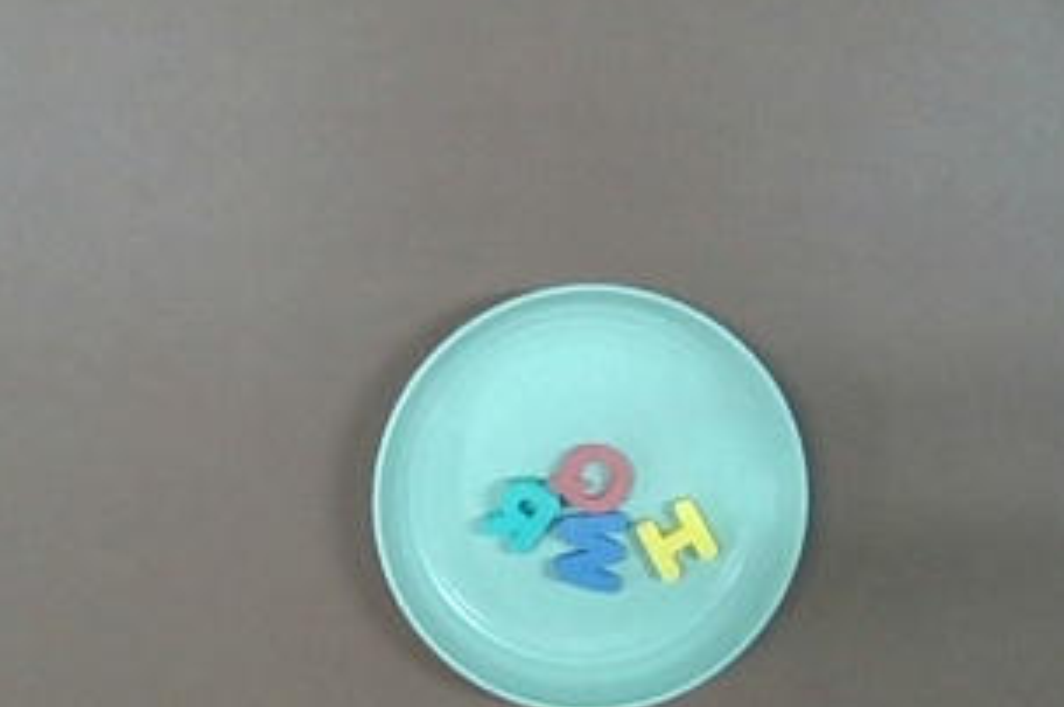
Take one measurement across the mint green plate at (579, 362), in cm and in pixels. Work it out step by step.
Physical span ≈ 19.7 cm
Opposite edges: (376, 498), (806, 498)
Apparent span = 806 − 376 = 430 px
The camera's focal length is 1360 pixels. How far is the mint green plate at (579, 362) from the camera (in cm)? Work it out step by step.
Distance = focal length × physical span ÷ apparent span = 1360 × 19.7 ÷ 430 = 62.3 cm
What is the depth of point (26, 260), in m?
0.637
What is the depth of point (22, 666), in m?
0.652
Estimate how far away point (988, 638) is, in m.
0.650
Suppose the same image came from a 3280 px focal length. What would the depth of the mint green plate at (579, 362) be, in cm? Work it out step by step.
Distance = focal length × physical span ÷ apparent span = 3280 × 19.7 ÷ 430 = 150.3 cm
